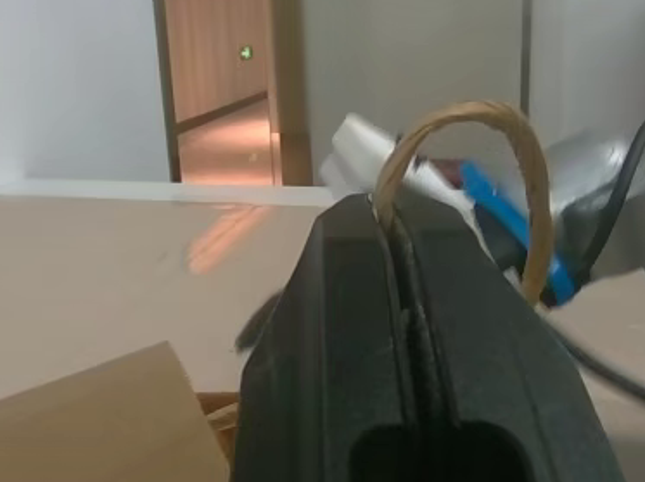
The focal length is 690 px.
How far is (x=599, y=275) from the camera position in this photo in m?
0.308

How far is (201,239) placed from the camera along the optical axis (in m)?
0.689

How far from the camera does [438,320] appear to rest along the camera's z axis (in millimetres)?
66

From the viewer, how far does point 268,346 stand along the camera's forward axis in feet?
0.230

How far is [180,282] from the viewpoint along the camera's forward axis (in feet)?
1.895

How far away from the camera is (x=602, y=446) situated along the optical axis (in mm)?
61

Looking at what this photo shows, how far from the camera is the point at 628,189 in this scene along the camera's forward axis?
0.287m

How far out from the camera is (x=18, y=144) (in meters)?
0.920

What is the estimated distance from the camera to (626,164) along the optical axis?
290 mm
